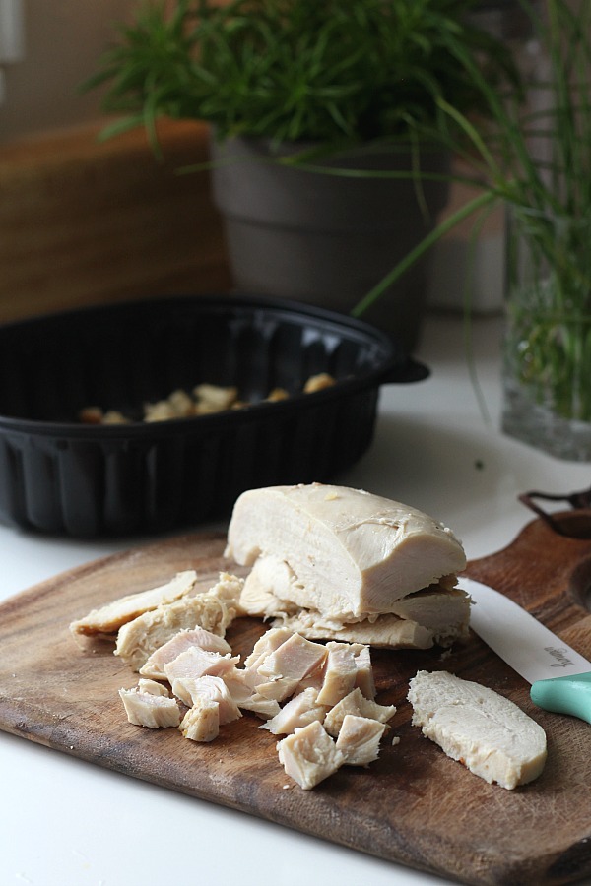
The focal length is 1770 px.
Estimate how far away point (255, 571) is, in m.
0.829
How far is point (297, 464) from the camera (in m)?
0.921
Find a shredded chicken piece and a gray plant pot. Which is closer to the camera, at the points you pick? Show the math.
Shredded chicken piece: pixel (133, 605), depth ≈ 81.1 cm
Gray plant pot: pixel (328, 229), depth ≈ 115.1 cm
Comparison: 81.1 < 115.1
Closer: shredded chicken piece
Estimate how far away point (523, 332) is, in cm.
103.3
